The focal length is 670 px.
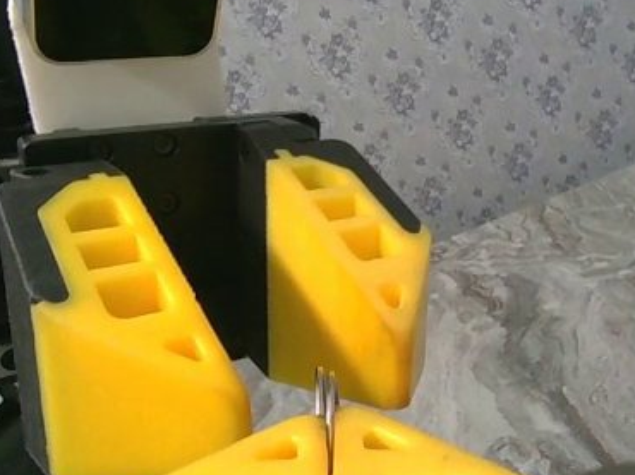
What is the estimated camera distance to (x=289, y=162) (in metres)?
0.157

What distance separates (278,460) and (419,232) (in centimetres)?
7.7

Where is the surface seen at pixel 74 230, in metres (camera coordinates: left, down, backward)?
(0.046, -0.001, -0.128)

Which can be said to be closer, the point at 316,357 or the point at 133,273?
the point at 133,273

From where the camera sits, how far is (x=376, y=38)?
28.05 inches

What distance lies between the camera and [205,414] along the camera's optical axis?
0.102 m

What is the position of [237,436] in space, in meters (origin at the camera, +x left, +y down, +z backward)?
(0.012, 0.030, -0.103)

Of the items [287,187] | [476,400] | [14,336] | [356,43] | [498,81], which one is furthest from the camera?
[498,81]

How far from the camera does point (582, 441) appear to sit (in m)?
0.456

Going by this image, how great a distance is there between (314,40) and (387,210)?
1.925 feet

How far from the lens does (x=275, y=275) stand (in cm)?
16.1

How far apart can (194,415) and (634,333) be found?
1.660 ft

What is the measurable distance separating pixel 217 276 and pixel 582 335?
0.445 metres

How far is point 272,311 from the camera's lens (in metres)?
0.166

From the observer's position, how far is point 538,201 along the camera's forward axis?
831mm

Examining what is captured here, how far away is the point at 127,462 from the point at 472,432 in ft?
1.393

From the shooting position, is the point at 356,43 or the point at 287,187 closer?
the point at 287,187

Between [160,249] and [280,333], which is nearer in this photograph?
[160,249]

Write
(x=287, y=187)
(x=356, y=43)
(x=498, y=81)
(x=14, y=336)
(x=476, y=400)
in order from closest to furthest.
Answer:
(x=14, y=336) < (x=287, y=187) < (x=476, y=400) < (x=356, y=43) < (x=498, y=81)

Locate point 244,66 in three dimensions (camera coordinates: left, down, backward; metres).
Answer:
(0.077, -0.180, -0.694)

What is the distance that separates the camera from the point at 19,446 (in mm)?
420

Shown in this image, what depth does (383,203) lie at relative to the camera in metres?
0.151

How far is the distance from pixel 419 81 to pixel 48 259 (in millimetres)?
670
